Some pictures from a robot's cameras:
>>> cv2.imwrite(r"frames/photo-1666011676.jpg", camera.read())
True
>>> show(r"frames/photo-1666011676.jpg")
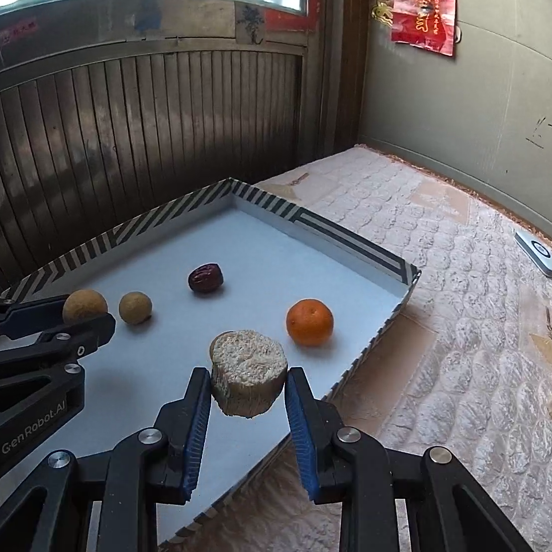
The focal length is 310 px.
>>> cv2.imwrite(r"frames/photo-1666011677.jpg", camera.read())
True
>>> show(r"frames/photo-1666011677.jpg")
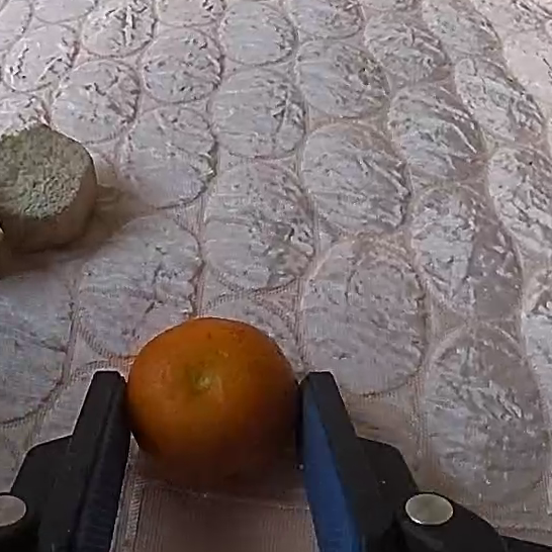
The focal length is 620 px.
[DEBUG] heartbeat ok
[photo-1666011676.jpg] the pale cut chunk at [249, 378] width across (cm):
2.8
